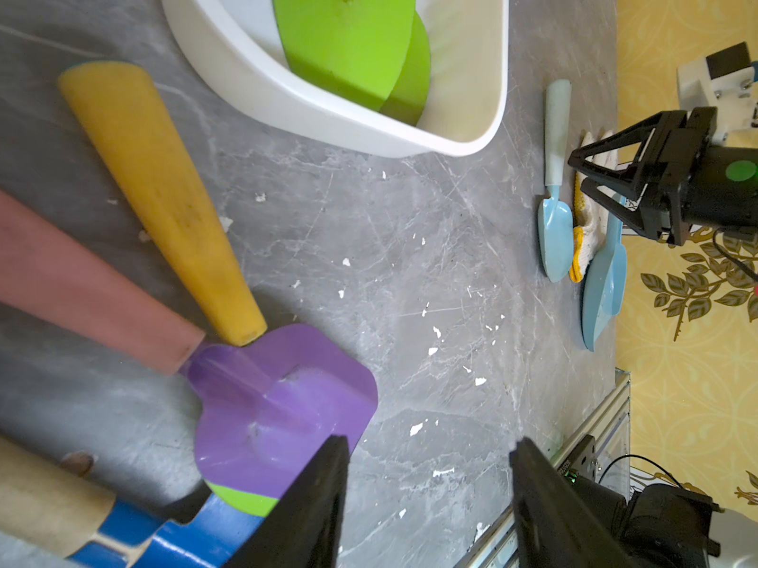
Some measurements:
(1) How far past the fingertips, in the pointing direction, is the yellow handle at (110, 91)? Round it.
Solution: 6 centimeters.
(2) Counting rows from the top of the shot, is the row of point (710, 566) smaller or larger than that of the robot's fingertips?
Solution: The row number is larger for point (710, 566).
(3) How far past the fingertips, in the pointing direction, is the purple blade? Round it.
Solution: 4 centimeters.
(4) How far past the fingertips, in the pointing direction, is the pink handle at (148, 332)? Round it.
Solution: 2 centimeters.
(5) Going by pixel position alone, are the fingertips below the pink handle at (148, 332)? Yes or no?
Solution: Yes.
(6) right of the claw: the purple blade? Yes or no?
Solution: no
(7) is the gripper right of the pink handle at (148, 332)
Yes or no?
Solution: yes
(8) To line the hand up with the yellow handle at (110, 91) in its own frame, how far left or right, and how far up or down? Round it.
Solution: Shift 10 centimeters left and 9 centimeters up.
